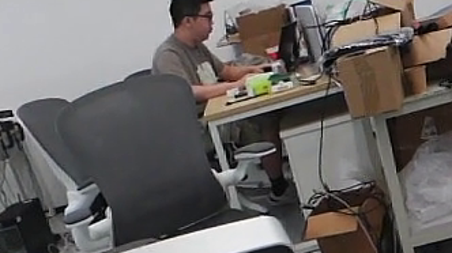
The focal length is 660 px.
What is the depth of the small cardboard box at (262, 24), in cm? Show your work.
Physical size ≈ 23.2 cm
Edge pixels: (259, 12), (268, 46)
Size in pixels = √((268 − 259)² + (46 − 12)²) = 35 px
Distance from the camera = focal length × physical size ÷ size in pixels = 660 × 23.2 ÷ 35 = 437.5 cm
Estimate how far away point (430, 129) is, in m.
3.13
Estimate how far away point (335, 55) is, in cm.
253.3
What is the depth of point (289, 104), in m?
3.12
